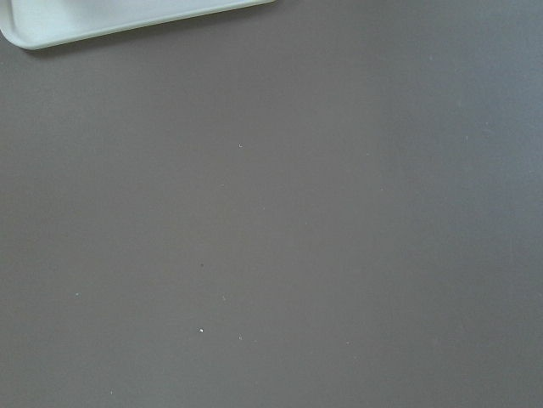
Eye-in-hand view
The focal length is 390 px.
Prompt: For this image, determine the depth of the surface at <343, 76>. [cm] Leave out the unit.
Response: 39.5

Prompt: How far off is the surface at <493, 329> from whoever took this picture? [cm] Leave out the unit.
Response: 37.0

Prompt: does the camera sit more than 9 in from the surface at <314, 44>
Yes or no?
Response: yes

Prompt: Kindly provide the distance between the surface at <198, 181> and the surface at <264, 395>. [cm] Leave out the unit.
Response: 21.2

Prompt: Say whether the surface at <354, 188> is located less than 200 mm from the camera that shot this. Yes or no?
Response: no

